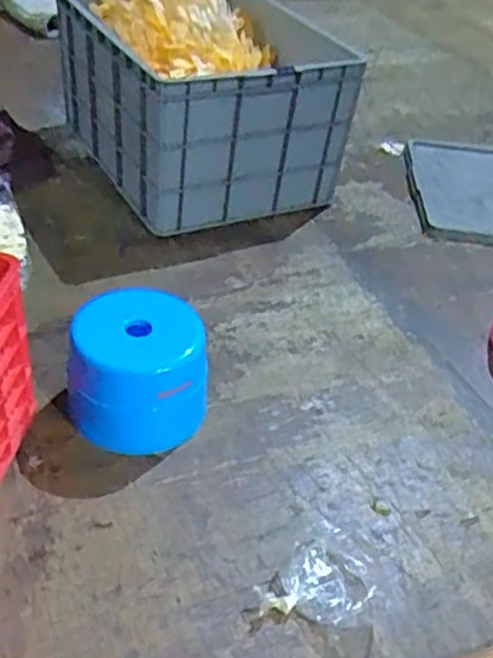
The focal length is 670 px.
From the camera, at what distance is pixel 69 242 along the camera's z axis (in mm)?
1636

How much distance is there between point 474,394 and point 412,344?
17.2cm

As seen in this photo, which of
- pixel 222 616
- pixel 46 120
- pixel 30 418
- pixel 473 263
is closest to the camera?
pixel 222 616

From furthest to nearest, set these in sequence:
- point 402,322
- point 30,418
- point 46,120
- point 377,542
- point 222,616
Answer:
1. point 46,120
2. point 402,322
3. point 30,418
4. point 377,542
5. point 222,616

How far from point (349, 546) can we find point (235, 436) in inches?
11.77

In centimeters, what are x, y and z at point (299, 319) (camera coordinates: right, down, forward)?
(11.3, -1.6, 150.4)

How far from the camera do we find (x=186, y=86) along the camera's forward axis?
150.6cm

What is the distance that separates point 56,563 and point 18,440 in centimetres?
25.3

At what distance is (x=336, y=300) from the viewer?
1.575 m

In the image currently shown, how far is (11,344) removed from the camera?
40.93 inches

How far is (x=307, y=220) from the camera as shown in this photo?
1.834 m

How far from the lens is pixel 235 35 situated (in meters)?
1.729

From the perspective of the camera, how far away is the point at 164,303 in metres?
1.193

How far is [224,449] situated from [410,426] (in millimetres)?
358

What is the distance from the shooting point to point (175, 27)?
1.744 m

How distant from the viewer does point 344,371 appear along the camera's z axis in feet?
4.514

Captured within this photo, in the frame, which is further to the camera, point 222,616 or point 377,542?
point 377,542

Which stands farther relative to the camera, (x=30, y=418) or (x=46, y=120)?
(x=46, y=120)

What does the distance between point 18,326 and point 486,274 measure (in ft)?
3.776

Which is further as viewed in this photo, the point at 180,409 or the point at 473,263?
the point at 473,263

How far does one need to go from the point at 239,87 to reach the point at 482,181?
917mm

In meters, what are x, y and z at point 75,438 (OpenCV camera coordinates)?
(-0.302, 0.195, 1.159)

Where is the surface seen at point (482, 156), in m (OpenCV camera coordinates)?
(0.748, -0.538, 2.287)
